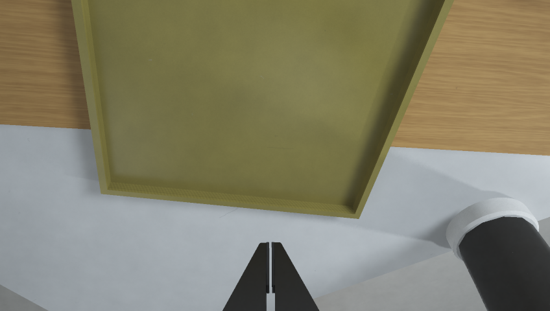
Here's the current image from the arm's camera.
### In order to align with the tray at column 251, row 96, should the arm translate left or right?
That's left.

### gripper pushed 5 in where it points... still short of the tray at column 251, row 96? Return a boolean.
True

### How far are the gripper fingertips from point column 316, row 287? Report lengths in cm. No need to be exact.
37 cm in a straight line.

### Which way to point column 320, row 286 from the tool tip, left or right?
Right, no doubt.

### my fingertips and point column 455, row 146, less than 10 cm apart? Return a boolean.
False

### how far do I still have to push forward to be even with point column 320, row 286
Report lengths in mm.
Point column 320, row 286: 189 mm.

